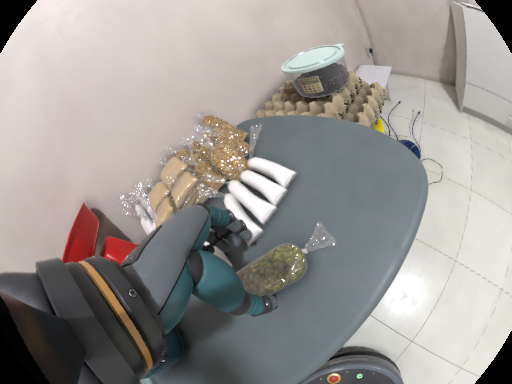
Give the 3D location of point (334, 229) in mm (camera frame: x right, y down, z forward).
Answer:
(103, 49, 211)

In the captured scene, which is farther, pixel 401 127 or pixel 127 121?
pixel 401 127

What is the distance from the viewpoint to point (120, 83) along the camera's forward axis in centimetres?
30.4

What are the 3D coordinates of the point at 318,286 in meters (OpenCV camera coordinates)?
(0.077, 0.116, 0.184)

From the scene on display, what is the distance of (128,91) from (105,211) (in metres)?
0.36

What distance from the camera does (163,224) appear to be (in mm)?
103

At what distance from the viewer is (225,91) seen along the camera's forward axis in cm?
50.4

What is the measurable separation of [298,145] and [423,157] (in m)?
0.96

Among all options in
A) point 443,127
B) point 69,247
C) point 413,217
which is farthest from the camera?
point 443,127

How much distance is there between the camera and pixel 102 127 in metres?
0.32

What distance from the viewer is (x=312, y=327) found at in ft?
0.52

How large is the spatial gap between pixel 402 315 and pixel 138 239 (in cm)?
109.3

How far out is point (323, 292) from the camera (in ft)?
0.58

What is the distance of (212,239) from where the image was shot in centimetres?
19.7

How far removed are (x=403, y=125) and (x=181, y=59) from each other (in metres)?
1.30

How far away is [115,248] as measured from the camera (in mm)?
321

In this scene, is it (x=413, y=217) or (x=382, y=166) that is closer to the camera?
(x=413, y=217)

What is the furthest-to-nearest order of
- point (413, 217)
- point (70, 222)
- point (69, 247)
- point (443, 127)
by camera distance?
point (443, 127), point (70, 222), point (69, 247), point (413, 217)

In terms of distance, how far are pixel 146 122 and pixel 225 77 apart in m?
0.29

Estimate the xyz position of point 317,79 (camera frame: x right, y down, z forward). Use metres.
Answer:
(0.161, -0.295, 0.374)

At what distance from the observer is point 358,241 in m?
0.18

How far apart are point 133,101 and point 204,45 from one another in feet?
0.90

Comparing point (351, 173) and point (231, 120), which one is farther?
point (231, 120)
